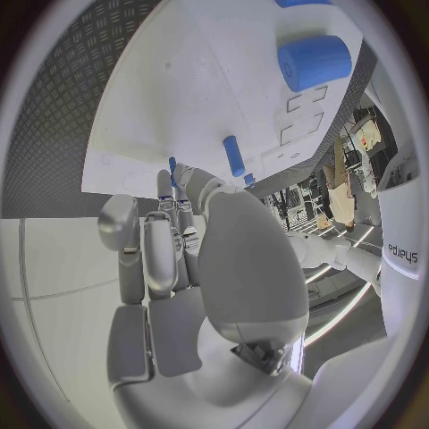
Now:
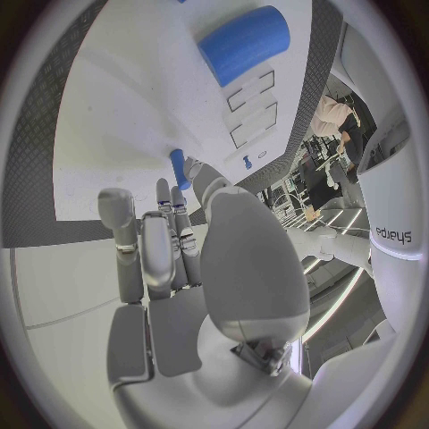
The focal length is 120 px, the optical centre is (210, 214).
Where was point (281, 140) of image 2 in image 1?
[312, 145]
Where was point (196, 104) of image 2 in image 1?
[259, 97]
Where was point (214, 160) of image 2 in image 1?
[255, 153]
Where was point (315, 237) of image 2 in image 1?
[331, 245]
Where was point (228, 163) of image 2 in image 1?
[265, 158]
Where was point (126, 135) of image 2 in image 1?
[188, 108]
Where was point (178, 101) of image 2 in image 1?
[246, 89]
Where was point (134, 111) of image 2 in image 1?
[205, 86]
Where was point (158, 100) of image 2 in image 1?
[230, 83]
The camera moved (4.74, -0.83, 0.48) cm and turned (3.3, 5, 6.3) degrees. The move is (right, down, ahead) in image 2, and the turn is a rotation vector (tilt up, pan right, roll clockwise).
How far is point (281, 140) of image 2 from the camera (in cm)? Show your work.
Match in image 1: (312, 145)
Lens distortion: too large to triangulate
Estimated depth ≈ 23.5 cm
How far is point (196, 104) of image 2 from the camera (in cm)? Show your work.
Match in image 1: (259, 97)
Lens distortion: too large to triangulate
Estimated depth ≈ 10.5 cm
